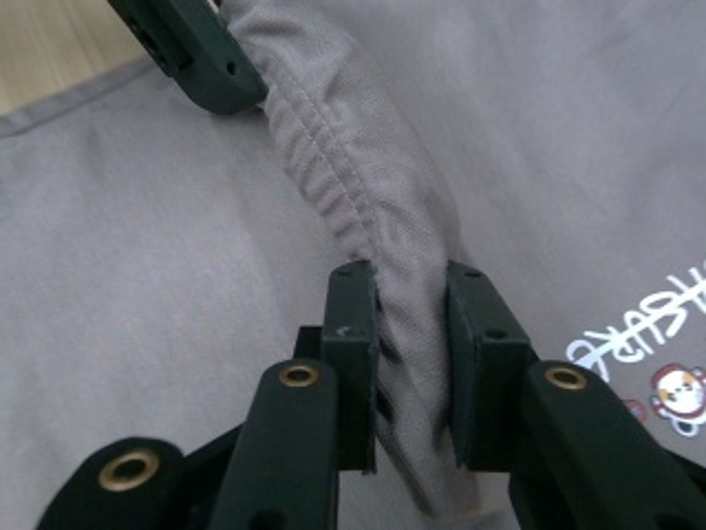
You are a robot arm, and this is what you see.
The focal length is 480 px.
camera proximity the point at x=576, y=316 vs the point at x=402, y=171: The point at x=402, y=171
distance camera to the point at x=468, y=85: 195mm
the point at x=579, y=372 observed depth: 68mm
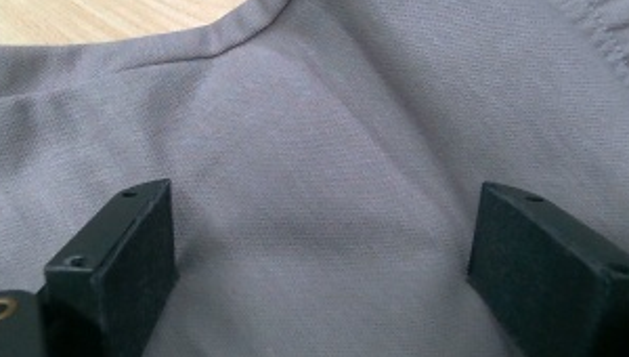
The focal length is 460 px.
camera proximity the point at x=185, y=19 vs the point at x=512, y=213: The point at x=512, y=213
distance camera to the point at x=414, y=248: 106mm
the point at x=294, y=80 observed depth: 145mm
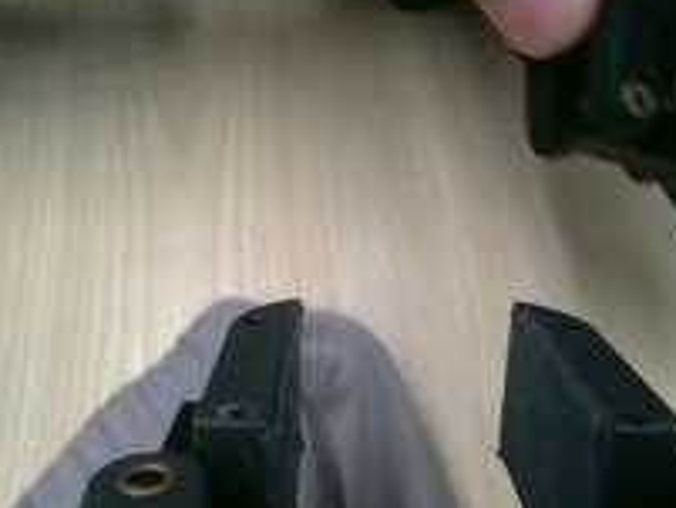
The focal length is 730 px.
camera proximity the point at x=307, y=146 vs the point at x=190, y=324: The point at x=190, y=324
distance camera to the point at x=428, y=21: 220mm
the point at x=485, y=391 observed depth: 150mm
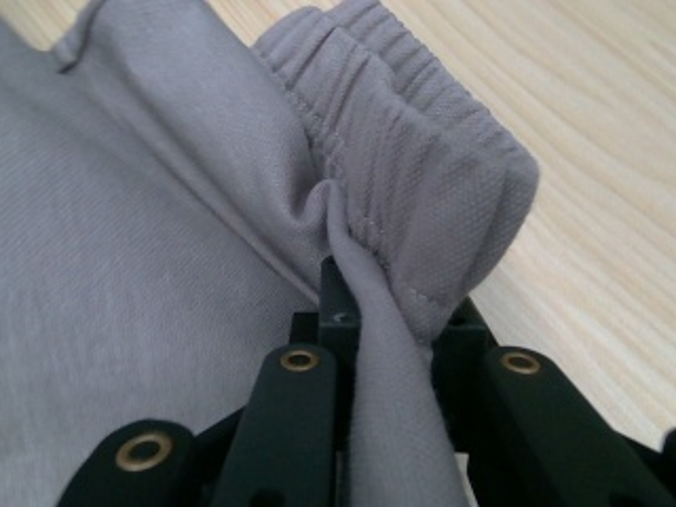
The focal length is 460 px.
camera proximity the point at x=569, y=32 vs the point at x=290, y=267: The point at x=290, y=267
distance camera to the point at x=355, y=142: 106mm
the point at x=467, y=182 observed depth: 74mm
